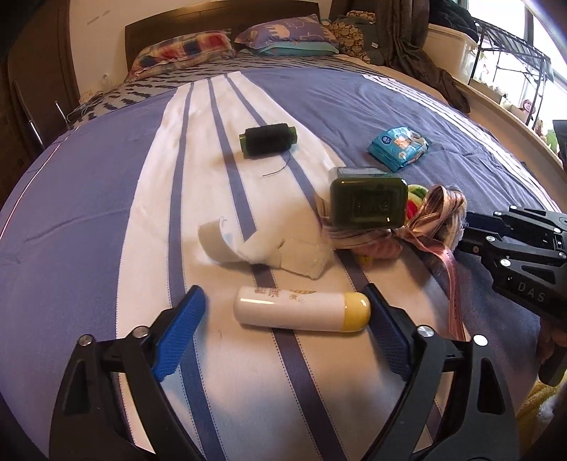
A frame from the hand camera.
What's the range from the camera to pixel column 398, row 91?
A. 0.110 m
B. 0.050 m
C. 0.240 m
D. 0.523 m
D. 0.523 m
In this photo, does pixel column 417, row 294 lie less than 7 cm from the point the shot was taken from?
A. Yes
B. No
B. No
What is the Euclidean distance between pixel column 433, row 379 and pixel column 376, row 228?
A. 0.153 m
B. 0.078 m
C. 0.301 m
B. 0.078 m
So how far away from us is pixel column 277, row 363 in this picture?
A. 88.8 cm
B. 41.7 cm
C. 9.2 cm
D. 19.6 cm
C. 9.2 cm
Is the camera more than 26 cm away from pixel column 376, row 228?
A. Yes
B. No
B. No
